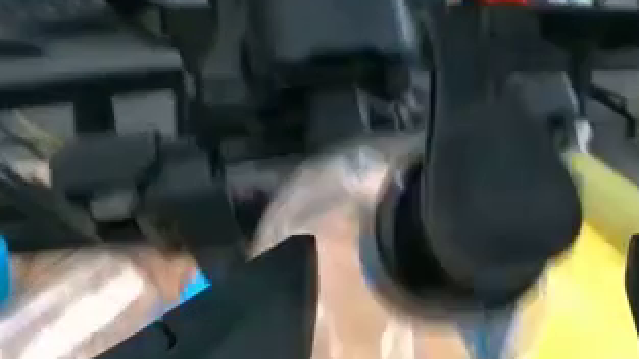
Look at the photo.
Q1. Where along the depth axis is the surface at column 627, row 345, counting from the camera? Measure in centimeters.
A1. The depth is 47.0 cm.

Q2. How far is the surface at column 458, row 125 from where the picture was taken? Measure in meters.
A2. 0.093 m from the camera.

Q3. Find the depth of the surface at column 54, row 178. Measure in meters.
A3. Somewhere near 0.219 m.

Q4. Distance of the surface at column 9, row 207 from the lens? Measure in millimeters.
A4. I'd say 618 mm.

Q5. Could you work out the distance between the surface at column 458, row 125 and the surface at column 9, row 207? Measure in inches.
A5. 23.5 in or so.

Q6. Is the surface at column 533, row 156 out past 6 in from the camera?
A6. Nope.

